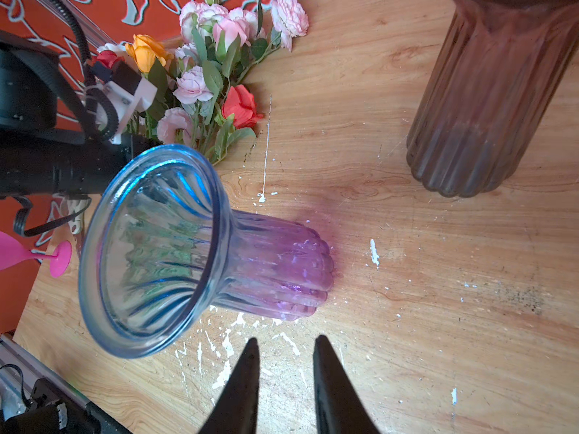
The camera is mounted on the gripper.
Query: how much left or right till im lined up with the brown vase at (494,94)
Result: Right: 128 mm.
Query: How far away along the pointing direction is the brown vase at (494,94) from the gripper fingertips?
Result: 105 mm.
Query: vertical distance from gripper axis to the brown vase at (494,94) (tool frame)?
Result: Up: 81 mm.
